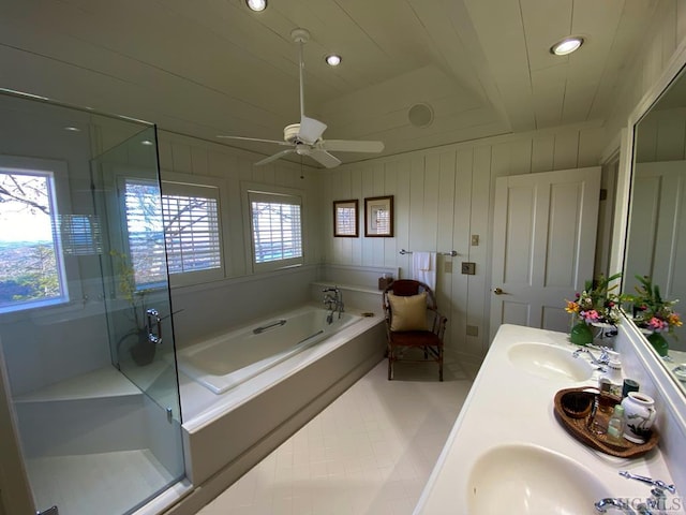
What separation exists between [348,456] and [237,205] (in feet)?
8.48

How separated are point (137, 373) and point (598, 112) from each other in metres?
4.04

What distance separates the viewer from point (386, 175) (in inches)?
138

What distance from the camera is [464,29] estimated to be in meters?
1.25

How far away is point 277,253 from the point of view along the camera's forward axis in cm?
361

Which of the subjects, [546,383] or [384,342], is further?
[384,342]

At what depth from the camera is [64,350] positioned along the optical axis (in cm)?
205

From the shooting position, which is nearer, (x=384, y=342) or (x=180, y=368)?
(x=180, y=368)

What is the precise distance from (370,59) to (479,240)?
200cm

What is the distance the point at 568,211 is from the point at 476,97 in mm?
1256

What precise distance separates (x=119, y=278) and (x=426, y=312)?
2.81 m

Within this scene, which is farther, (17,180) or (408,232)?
(408,232)

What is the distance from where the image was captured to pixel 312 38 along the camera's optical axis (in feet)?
6.30

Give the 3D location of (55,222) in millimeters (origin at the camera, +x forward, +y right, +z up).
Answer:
(1925, -1967, 238)

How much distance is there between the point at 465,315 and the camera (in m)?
3.14

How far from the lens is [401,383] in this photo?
9.08 ft

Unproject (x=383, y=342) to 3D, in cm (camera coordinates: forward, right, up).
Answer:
(328, 47, -99)

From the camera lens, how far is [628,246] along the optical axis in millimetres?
1520

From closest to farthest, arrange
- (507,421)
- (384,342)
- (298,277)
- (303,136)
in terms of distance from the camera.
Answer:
(507,421) < (303,136) < (384,342) < (298,277)

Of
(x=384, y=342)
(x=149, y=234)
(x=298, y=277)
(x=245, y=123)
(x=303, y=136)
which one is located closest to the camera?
(x=303, y=136)

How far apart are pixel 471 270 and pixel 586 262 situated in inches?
37.6

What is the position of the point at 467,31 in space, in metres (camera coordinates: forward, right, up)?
(1.25, 0.56, 1.00)

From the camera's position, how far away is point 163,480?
163cm
